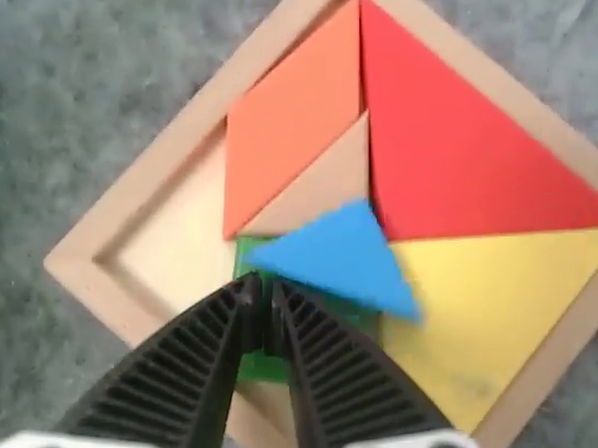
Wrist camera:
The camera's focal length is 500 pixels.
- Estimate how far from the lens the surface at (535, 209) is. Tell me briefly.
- About 135 mm from the camera.
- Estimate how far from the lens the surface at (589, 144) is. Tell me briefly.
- About 138 mm from the camera.
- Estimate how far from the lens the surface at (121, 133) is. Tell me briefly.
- About 140 mm from the camera.
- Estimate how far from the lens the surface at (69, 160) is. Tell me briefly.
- About 138 mm from the camera.
